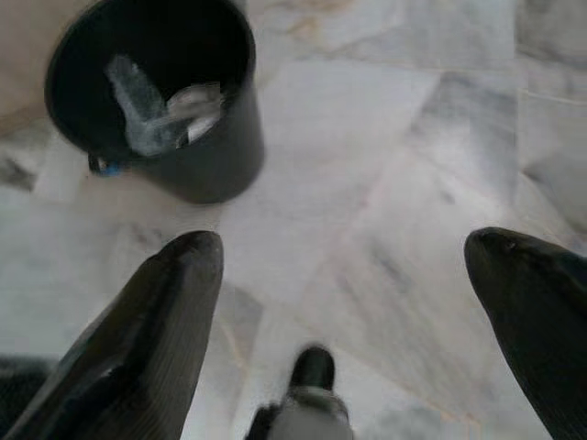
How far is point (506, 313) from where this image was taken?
8.4cm

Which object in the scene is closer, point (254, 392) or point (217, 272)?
point (217, 272)

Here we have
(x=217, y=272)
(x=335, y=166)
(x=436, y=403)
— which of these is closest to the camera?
(x=217, y=272)

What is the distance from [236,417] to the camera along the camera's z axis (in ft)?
2.134

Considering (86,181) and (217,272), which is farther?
(86,181)

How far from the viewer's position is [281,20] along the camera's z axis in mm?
869

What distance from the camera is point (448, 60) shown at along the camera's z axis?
80.4cm

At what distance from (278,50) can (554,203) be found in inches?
26.03

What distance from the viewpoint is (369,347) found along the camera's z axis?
666mm

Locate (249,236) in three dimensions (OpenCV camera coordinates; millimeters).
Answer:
(-82, 44, 735)

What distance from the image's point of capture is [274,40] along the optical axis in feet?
2.814

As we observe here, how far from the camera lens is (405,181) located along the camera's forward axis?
2.428ft

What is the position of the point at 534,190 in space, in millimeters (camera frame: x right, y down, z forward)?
(480, -48, 729)

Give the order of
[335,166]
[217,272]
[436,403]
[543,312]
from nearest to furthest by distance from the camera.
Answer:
[543,312] → [217,272] → [436,403] → [335,166]

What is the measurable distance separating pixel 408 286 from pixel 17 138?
36.23 inches

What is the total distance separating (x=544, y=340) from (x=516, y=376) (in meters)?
0.016

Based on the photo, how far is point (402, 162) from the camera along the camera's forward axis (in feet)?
2.462

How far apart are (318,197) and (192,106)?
0.300m

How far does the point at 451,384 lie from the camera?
0.647 meters

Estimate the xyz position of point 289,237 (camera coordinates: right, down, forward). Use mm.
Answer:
(-4, 46, 727)

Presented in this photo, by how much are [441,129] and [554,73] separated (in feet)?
0.934

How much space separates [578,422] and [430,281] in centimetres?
66.9

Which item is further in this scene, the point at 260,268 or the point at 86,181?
the point at 86,181
